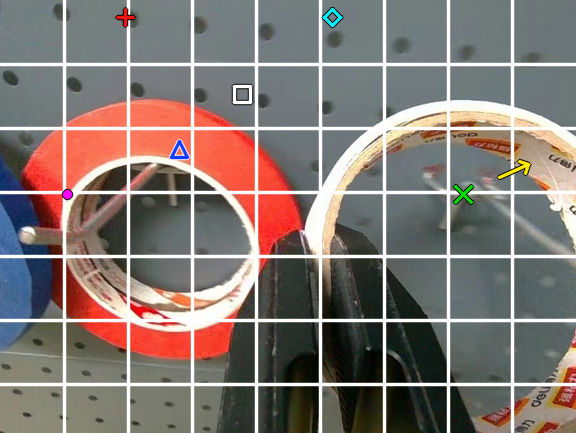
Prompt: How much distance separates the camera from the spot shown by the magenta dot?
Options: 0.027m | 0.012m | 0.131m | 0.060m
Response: 0.131m

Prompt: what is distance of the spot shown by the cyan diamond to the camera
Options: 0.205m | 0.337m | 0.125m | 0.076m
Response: 0.125m

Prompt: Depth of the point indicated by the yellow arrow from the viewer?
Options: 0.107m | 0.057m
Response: 0.107m

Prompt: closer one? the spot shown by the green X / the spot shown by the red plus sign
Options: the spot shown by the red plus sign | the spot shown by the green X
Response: the spot shown by the red plus sign

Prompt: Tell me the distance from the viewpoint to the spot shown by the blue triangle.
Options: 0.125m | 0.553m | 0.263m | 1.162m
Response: 0.125m

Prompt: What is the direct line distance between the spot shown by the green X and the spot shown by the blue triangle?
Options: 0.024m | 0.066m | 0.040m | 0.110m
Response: 0.110m

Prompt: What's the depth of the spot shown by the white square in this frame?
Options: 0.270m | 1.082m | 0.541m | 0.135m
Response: 0.135m

